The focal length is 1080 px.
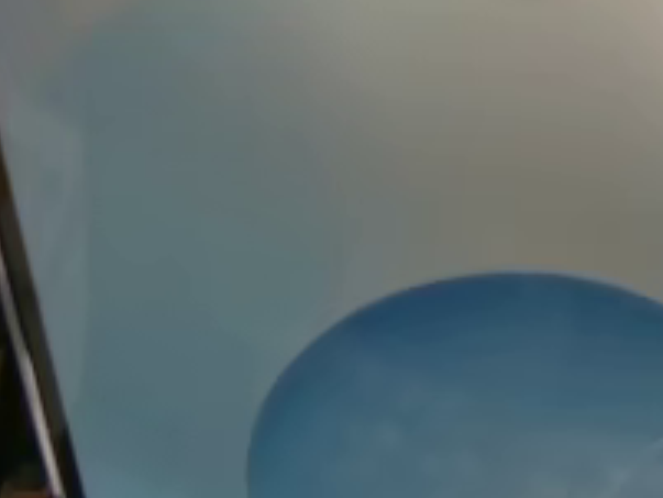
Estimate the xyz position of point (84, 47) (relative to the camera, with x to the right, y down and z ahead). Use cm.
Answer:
(-1.4, -1.2, 6.7)

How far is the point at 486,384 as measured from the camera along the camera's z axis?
73mm

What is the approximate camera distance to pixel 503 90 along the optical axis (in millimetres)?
64

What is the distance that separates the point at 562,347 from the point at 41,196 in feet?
0.12

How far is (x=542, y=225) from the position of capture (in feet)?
0.22

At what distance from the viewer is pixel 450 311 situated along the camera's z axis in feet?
0.23

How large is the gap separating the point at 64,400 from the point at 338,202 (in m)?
0.03

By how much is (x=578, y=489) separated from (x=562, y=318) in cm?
1.4

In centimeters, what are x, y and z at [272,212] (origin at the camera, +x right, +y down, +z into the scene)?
(-0.3, -0.2, 7.0)

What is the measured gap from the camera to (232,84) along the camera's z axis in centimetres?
6.7

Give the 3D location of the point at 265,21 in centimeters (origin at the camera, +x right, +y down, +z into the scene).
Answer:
(-0.4, -1.3, 6.5)

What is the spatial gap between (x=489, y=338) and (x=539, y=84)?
0.02 metres

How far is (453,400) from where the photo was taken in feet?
0.24

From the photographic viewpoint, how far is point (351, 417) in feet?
0.25

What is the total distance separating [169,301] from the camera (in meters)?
0.07

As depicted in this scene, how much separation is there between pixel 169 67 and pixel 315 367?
0.02 m

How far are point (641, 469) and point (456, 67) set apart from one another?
3.2 centimetres

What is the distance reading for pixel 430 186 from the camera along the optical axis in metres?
0.07
